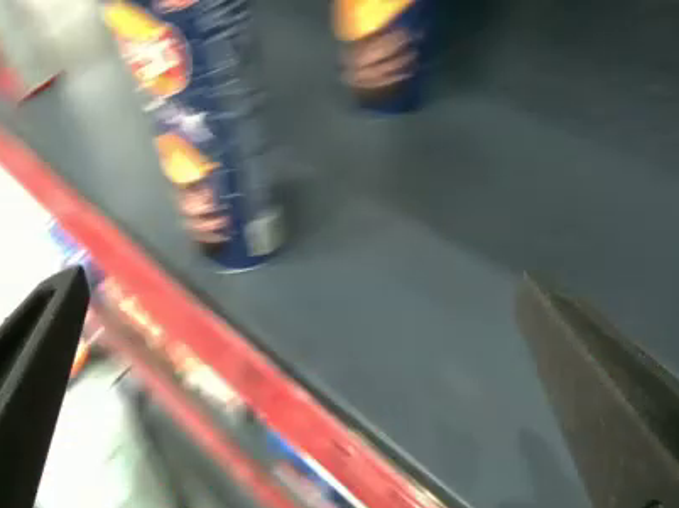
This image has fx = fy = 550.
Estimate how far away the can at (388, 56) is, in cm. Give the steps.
True size ≈ 6.1 cm
Endpoints: (343, 56), (426, 56)
Apparent size = 426 − 343 = 83 px
Depth = focal length × true size ÷ apparent size = 550 × 6.1 ÷ 83 = 40.4 cm
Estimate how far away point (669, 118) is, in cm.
37.7
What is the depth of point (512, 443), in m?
0.284
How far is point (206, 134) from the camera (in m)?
0.285
